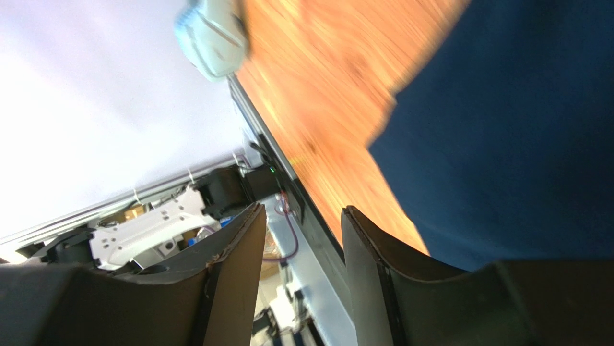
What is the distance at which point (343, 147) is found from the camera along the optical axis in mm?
310

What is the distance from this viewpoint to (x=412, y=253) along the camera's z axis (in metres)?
0.085

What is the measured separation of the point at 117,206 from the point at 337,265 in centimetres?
68.5

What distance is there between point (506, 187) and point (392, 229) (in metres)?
0.136

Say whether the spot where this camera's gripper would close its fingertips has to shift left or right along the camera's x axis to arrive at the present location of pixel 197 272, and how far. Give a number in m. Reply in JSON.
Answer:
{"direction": "left", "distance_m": 0.023}

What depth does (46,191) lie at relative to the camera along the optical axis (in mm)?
746

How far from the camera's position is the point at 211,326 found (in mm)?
68

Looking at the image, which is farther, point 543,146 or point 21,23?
point 21,23

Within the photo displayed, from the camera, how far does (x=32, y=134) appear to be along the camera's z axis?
2.087 ft

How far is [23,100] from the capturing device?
23.00 inches

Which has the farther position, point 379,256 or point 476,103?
point 476,103

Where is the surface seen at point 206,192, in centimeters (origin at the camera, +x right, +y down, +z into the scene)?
(-17.1, 3.7, 54.8)

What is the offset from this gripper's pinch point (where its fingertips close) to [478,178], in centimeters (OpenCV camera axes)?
(9.5, -1.4, 1.5)

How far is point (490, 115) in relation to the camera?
0.475 feet

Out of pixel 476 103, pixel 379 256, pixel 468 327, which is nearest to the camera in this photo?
pixel 468 327

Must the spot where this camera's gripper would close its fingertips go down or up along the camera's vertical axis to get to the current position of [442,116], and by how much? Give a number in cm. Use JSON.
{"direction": "up", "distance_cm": 4.9}

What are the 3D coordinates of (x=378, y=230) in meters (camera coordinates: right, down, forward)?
(0.025, 0.020, 0.104)

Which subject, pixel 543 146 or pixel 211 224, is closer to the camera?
pixel 543 146

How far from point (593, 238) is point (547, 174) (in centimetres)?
3.0

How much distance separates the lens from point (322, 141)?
35.8cm

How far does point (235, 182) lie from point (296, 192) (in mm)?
112

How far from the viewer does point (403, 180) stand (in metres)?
0.233

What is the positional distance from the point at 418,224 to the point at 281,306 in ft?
3.374

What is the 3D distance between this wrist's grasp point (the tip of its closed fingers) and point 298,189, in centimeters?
37.9

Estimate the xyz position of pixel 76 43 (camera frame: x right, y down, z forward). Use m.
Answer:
(-0.414, -0.234, 0.559)

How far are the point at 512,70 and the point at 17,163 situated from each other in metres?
0.888

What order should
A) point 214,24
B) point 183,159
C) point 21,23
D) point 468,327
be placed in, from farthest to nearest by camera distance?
point 183,159, point 21,23, point 214,24, point 468,327
